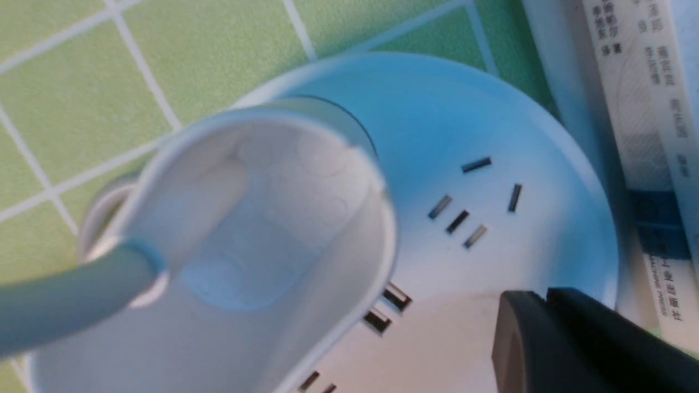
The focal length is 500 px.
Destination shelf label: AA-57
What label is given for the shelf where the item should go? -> The destination shelf label is AA-57.
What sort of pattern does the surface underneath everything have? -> It has a grid of pale lines over green.
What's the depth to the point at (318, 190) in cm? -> The camera is separated from the point at (318, 190) by 12.9 cm.
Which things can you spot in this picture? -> I can see a pale cup-like container, a round plate, some small dark pieces, pale items with printed characters, and parts of what looks like a gripper.
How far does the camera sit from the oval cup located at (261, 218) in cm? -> In this image, the depth of the oval cup located at (261, 218) is roughly 13.2 cm.
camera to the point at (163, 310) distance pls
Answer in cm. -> From the lens, the point at (163, 310) is about 12.0 cm away.
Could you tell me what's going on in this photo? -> A close-up view shows a pale cup-like container held over a round plate scattered with small dark pieces, on a green gridded surface beside some items with printed writing.
